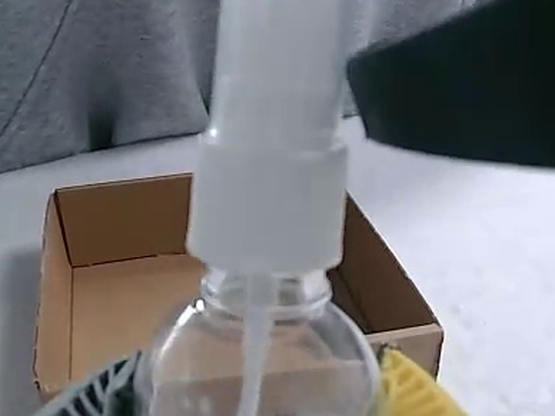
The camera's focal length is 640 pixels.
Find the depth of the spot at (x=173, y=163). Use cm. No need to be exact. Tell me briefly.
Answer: The spot at (x=173, y=163) sits 48 centimetres from the camera.
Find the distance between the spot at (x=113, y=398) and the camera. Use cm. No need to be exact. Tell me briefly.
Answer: The spot at (x=113, y=398) has a depth from the camera of 10 centimetres.
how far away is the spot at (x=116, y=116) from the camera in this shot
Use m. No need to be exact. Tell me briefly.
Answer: The spot at (x=116, y=116) sits 0.49 metres from the camera.
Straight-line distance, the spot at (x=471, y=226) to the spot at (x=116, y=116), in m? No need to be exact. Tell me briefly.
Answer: The real-world distance between the spot at (x=471, y=226) and the spot at (x=116, y=116) is approximately 0.27 metres.
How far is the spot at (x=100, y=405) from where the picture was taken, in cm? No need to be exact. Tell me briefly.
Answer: The spot at (x=100, y=405) lies at roughly 10 centimetres from the camera.
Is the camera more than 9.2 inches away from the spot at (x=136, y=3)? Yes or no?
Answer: yes
